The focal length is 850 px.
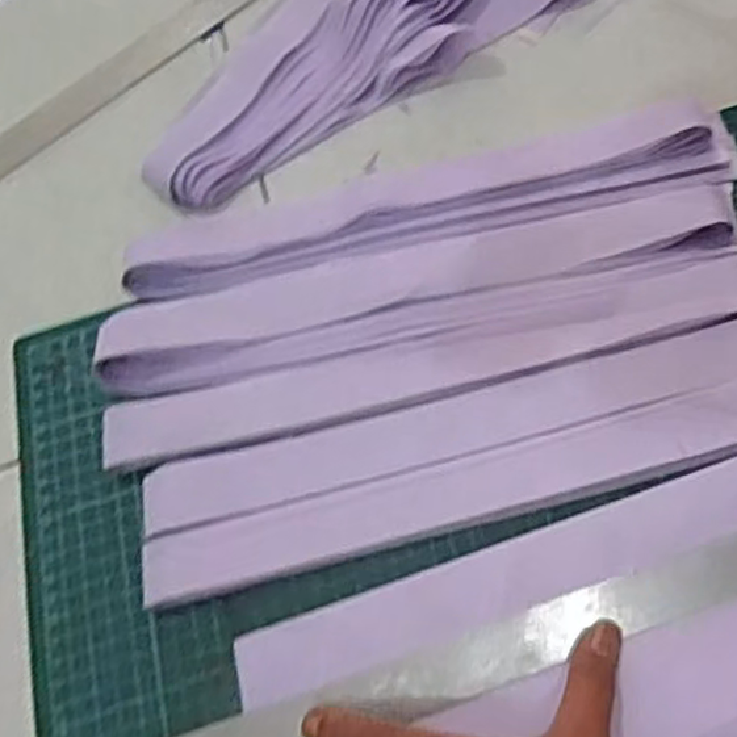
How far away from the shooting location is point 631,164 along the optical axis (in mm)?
478

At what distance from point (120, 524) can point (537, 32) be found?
38.0cm

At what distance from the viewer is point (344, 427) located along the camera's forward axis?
47.7cm

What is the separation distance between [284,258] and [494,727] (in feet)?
0.882

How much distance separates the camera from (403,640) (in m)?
0.449

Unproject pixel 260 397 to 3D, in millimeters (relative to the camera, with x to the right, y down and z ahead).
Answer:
(-53, 12, 491)

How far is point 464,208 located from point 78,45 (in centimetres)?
29.8

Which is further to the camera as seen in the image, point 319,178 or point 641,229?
point 319,178

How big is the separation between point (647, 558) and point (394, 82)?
32.6cm

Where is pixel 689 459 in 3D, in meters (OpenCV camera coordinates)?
(0.166, 0.047, 0.429)

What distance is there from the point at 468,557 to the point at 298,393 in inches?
4.94

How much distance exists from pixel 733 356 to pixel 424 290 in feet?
0.576

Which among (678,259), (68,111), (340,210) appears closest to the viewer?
(678,259)

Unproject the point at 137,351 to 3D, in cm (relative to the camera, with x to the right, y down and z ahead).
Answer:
(-11.9, -1.4, 50.5)

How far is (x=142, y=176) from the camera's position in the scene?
22.11 inches

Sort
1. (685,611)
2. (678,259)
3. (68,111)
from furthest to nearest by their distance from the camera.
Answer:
(68,111), (678,259), (685,611)

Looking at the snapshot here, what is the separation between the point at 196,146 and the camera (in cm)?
55.6

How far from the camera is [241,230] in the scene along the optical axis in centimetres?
52.7

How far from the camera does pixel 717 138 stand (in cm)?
47.4

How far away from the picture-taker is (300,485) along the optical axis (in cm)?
47.6

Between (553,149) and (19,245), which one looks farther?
(19,245)

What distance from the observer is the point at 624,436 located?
0.439 metres

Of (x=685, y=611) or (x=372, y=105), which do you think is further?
(x=372, y=105)
